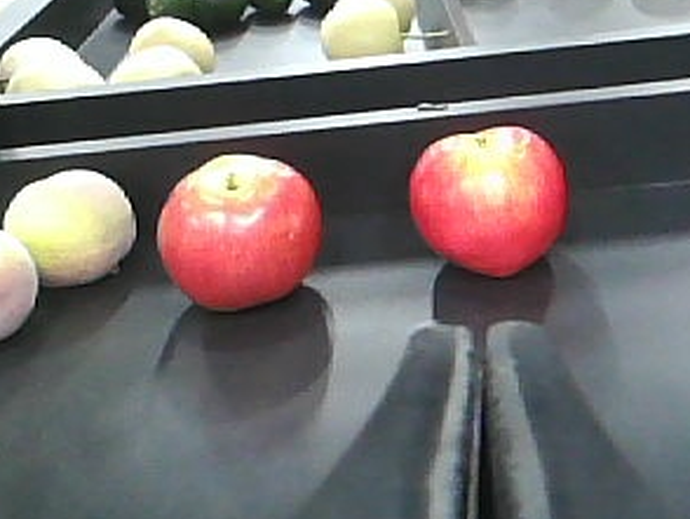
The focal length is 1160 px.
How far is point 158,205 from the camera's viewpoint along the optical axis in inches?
33.22

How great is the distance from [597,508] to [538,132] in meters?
0.741

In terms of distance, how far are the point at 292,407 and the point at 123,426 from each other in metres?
0.090

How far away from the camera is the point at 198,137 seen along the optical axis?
2.734ft

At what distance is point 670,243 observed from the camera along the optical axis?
2.433 ft

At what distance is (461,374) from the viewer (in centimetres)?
10.6

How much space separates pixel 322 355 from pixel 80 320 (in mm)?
173

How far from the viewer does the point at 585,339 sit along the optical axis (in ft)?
2.157

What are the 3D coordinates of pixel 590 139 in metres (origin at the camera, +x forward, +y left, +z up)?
(0.810, -0.173, 0.084)

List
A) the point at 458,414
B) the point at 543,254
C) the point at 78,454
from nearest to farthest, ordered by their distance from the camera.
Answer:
1. the point at 458,414
2. the point at 78,454
3. the point at 543,254

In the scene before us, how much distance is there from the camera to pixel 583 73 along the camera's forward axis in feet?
2.960

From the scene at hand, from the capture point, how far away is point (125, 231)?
2.657 ft

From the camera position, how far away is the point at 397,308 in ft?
2.374

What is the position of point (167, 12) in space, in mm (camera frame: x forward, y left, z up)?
(1296, 197, 273)

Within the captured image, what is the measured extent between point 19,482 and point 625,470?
574mm

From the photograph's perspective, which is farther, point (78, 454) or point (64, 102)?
point (64, 102)

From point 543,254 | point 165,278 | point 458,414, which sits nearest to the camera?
point 458,414

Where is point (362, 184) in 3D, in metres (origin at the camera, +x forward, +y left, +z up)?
(0.833, -0.012, 0.053)

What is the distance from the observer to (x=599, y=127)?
2.640 feet

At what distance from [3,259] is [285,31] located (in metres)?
0.618

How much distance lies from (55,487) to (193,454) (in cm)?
6.7

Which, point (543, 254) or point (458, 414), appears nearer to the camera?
point (458, 414)

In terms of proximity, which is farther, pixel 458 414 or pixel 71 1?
pixel 71 1
